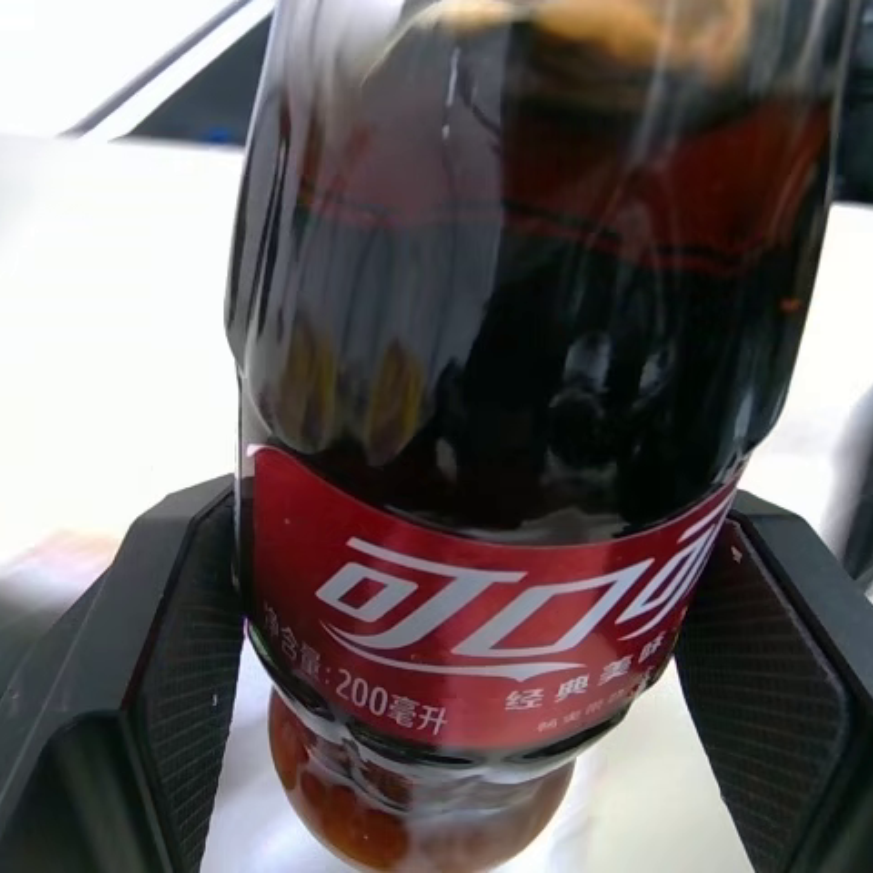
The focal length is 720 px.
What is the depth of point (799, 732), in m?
0.064
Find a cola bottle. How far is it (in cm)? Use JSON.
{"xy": [426, 513], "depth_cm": 5.8}
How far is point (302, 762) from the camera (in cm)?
8.9
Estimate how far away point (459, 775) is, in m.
0.074
